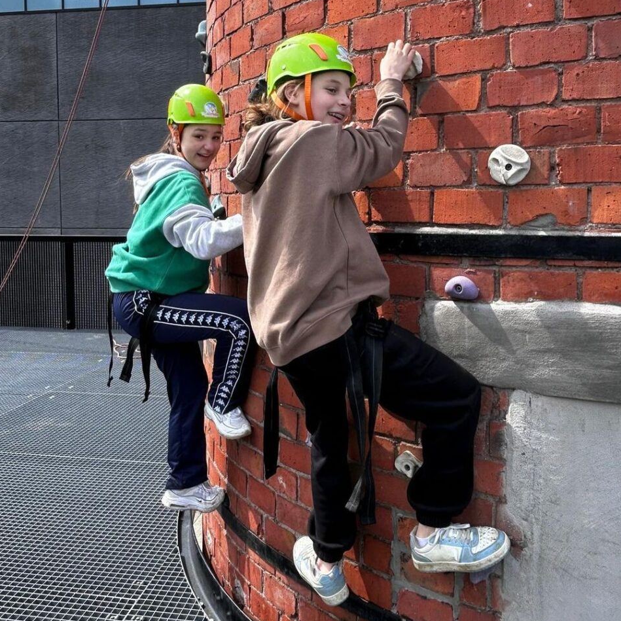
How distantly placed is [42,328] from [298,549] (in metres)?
9.52

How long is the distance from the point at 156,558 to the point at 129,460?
144 cm

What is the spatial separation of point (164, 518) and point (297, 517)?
1585mm

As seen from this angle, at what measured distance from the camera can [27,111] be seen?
1522 centimetres

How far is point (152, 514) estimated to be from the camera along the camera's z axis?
13.4 ft

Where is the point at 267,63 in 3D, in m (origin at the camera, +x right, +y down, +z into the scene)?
(-0.15, -0.86, 2.69)

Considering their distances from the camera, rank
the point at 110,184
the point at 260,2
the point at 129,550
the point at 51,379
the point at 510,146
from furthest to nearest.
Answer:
1. the point at 110,184
2. the point at 51,379
3. the point at 129,550
4. the point at 260,2
5. the point at 510,146

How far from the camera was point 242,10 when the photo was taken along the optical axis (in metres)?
2.84

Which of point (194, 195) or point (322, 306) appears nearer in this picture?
point (322, 306)

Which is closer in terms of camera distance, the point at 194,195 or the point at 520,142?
the point at 520,142

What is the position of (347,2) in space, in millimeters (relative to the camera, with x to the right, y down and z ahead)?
(113, -952, 2376)

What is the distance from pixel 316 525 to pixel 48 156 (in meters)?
14.3

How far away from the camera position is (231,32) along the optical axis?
2951 millimetres

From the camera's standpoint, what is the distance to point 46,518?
399cm

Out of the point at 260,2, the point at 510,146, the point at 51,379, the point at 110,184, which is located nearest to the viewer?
the point at 510,146

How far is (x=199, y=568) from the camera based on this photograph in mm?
3417

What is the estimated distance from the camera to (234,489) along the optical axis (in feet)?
10.3

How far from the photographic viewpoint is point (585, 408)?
206 centimetres

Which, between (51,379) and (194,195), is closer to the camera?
(194,195)

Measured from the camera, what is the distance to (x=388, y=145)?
83.5 inches

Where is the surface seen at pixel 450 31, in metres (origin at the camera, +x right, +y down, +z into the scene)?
(0.40, -0.79, 2.17)

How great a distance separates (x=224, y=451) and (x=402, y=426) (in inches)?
45.8

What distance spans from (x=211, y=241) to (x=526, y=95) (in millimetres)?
1165
